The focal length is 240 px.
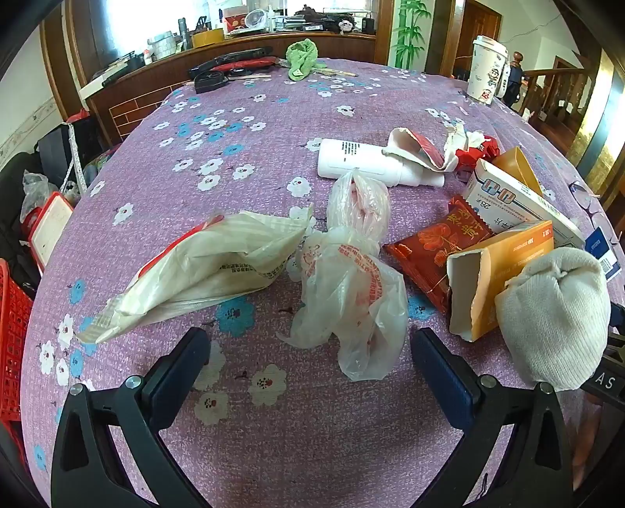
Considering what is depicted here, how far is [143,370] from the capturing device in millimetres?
99

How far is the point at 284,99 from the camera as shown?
28.4cm

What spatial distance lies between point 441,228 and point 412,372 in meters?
0.077

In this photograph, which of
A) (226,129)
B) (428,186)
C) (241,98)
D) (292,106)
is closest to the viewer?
(428,186)

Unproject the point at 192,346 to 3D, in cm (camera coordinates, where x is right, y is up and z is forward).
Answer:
(-5.2, -3.7, 9.0)

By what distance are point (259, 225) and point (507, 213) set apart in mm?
168

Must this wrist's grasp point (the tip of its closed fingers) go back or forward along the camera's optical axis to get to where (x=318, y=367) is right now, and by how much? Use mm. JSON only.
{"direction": "back", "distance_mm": 25}

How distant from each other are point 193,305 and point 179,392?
0.161 ft

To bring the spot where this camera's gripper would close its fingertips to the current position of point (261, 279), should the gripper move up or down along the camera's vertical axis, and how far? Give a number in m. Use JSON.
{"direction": "up", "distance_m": 0.025}

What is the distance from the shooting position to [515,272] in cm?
8.7

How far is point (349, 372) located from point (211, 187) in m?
0.165

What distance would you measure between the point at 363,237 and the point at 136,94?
105.1cm

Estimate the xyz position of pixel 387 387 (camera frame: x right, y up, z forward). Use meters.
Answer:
(0.036, -0.061, 0.099)

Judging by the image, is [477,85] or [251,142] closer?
[251,142]

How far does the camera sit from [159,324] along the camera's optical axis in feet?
0.375

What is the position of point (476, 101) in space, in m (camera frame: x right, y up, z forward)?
(0.392, 0.376, 0.374)

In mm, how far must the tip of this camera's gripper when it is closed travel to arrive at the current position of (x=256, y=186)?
109

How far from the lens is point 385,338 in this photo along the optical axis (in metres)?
0.075

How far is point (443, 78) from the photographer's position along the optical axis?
18.58 inches

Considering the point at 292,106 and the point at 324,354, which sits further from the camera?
the point at 292,106

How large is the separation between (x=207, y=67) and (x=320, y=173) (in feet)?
1.540

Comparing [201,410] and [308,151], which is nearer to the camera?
[201,410]

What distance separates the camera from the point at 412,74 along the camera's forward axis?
45.6 centimetres

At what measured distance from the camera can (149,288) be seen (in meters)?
0.082

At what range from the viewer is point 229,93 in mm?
321

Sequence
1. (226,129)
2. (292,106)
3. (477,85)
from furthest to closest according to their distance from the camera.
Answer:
(477,85) → (292,106) → (226,129)

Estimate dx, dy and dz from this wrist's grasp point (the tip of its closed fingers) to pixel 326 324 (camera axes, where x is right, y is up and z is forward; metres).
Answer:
(0.005, 0.013, -0.050)
